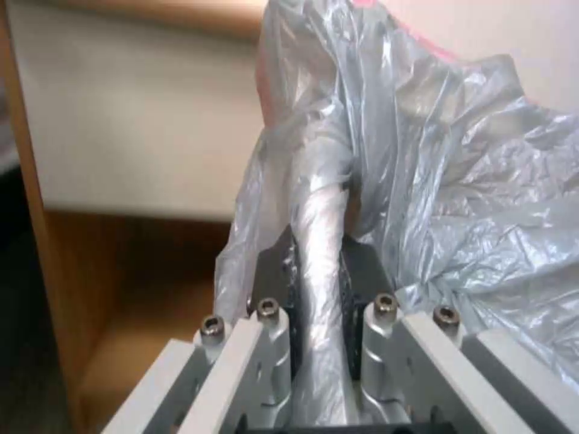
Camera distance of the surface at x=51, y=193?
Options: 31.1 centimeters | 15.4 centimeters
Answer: 31.1 centimeters
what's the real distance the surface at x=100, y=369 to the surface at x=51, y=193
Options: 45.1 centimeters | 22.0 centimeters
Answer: 22.0 centimeters
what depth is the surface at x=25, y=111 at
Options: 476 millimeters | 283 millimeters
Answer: 283 millimeters
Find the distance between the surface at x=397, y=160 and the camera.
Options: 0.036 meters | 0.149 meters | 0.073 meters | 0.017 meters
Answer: 0.149 meters
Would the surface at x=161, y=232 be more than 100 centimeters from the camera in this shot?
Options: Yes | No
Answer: No
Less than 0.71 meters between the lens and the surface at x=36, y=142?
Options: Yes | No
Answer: Yes
